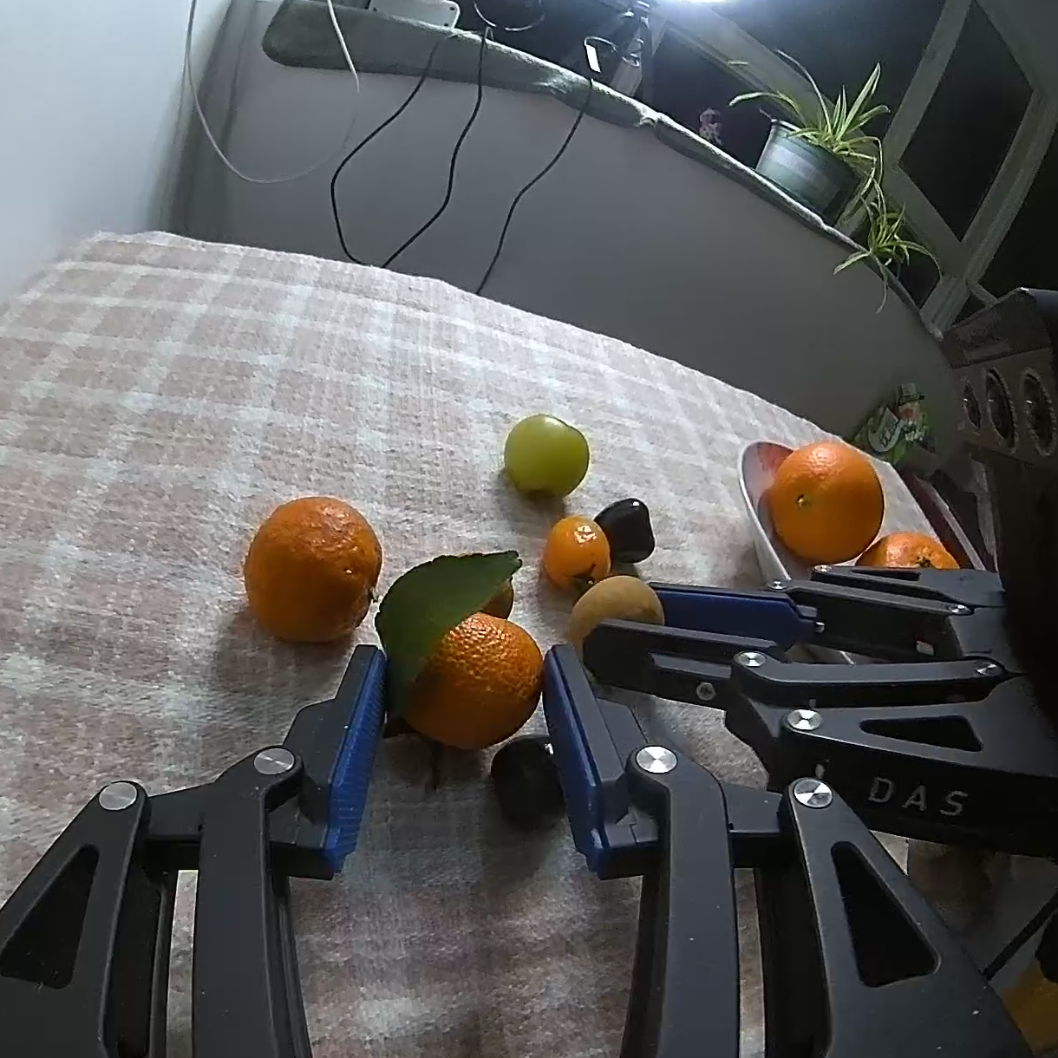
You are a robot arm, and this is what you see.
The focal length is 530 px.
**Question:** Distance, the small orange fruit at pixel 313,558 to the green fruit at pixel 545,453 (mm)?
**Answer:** The distance is about 109 mm.

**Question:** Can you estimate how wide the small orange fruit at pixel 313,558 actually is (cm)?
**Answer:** Something like 3.3 cm.

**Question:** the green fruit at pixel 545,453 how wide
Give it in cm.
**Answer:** 3.4 cm

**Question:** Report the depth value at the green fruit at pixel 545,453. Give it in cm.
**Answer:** That's 20.2 cm.

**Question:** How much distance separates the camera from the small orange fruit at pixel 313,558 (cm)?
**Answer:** About 12.4 cm.

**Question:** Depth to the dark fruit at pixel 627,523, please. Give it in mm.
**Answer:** Its depth is about 197 mm.

